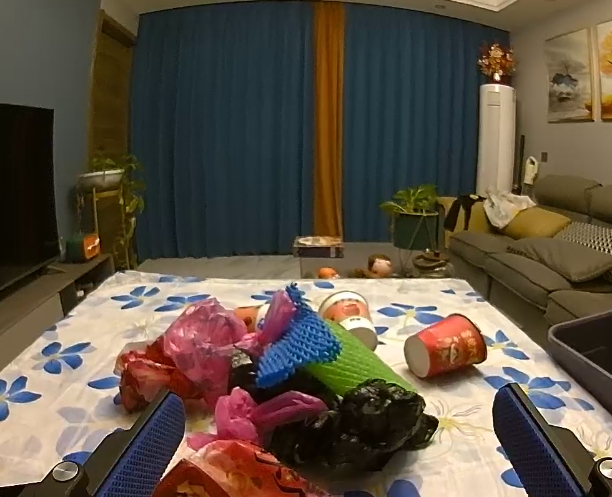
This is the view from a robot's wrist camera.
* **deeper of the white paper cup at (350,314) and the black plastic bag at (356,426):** the white paper cup
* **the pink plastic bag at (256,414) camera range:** 28.9 centimetres
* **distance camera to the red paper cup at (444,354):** 40.3 centimetres
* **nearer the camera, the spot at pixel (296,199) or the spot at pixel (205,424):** the spot at pixel (205,424)
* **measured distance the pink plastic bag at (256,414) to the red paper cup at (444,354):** 23.0 centimetres
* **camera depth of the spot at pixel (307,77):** 323.4 centimetres
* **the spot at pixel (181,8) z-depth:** 301.1 centimetres
